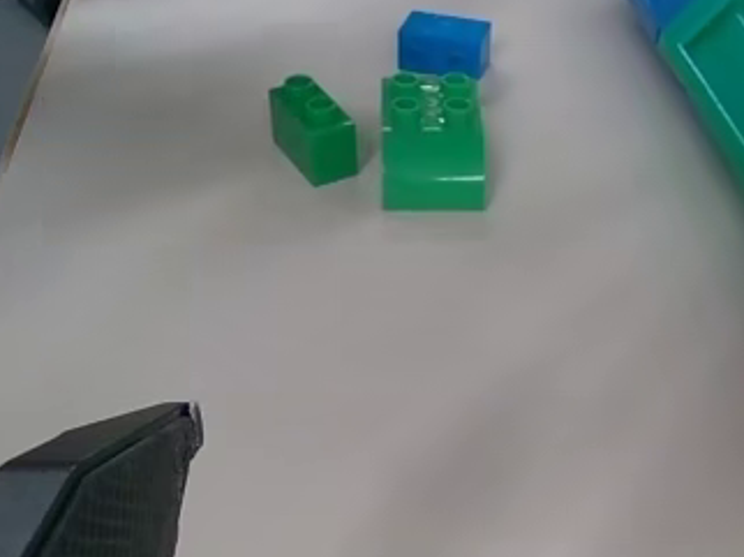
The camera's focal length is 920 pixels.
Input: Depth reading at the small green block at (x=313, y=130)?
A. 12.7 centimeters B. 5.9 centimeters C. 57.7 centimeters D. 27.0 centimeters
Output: D.
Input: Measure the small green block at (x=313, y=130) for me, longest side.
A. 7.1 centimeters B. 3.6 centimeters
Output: B.
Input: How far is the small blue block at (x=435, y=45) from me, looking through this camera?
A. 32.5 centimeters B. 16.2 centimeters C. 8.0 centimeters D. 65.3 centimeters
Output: A.
